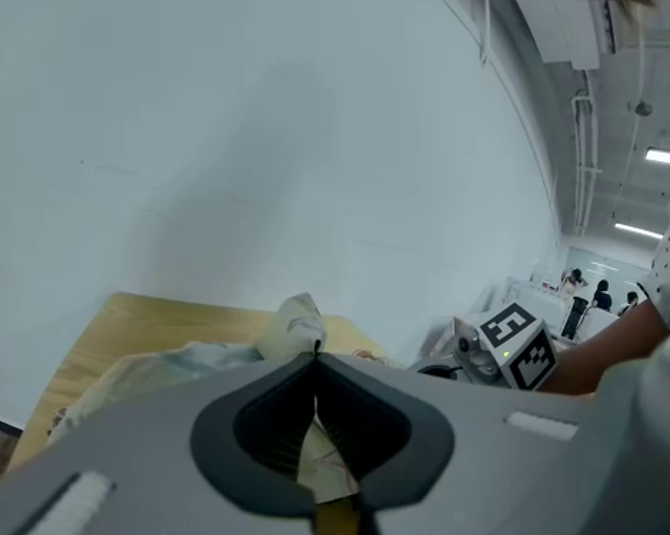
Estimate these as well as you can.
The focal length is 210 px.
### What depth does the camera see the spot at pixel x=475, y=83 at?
In camera coordinates, the spot at pixel x=475, y=83 has a depth of 71.2 centimetres.

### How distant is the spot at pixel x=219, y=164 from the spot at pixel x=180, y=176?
The estimated distance from the spot at pixel x=219, y=164 to the spot at pixel x=180, y=176 is 8.2 centimetres.

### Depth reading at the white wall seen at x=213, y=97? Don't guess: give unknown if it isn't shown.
The camera sees the white wall seen at x=213, y=97 at a depth of 31.4 centimetres.

